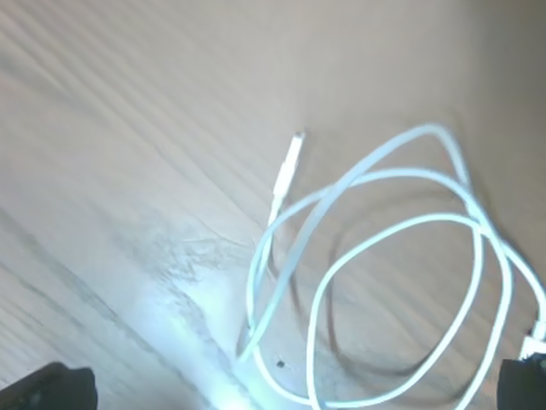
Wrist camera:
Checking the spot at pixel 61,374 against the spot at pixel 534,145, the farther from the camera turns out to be the spot at pixel 534,145.
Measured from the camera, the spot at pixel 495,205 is 185 mm away.
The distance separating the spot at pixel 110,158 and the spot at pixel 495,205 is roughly 171 mm.
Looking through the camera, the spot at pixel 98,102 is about 206 mm away.
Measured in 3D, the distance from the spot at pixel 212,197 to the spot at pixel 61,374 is 122 mm.
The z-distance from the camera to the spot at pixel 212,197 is 202 mm.
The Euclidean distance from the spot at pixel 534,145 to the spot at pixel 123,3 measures 187 mm.
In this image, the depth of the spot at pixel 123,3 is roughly 201 mm.
